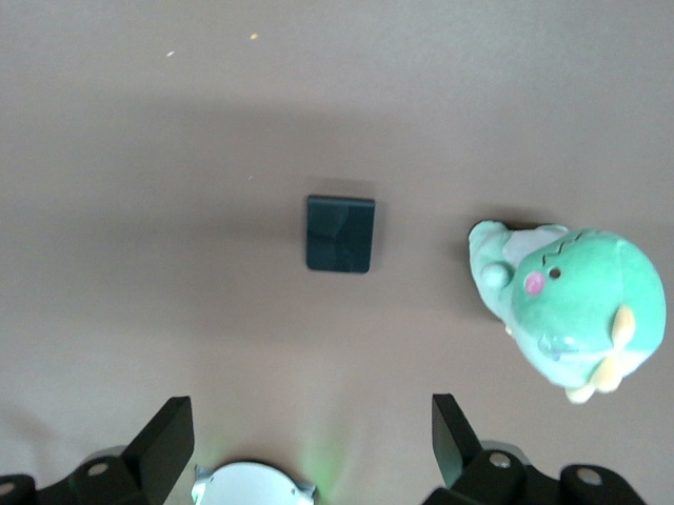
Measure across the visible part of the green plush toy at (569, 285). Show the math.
Real size ≈ 14.8 cm
Edges: (527, 229), (634, 370)
Size in the image = sqrt((634 - 527)^2 + (370 - 229)^2) = 177 px
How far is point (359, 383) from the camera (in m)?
0.54
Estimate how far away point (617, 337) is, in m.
0.27
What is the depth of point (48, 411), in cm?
59.6
